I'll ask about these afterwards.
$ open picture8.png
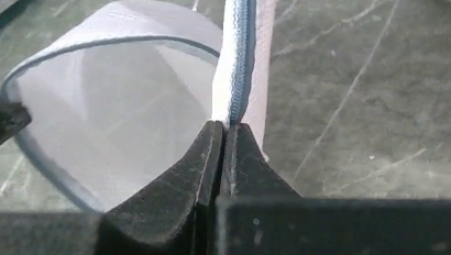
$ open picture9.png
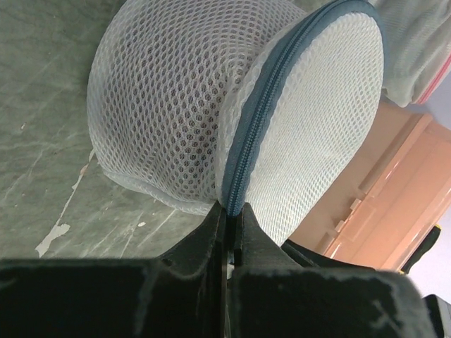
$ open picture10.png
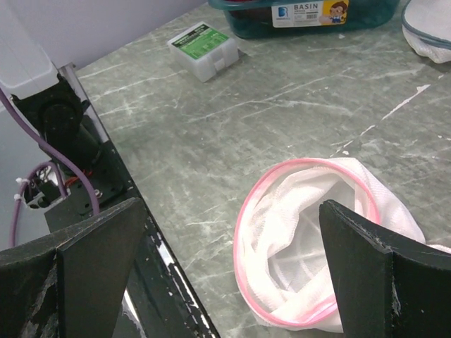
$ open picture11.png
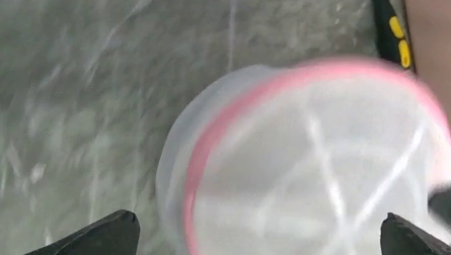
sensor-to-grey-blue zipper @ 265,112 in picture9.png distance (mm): 117
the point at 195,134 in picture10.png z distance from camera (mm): 477
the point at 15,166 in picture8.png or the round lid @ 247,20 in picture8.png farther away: point at 15,166 in picture8.png
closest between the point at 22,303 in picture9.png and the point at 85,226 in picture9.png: point at 22,303 in picture9.png
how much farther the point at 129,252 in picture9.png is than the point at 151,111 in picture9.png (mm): 172
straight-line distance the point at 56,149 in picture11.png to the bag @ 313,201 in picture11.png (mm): 176
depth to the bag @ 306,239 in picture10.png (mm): 344
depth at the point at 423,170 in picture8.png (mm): 410
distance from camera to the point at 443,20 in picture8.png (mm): 430
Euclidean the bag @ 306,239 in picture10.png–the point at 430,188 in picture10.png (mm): 159
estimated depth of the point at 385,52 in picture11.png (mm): 470
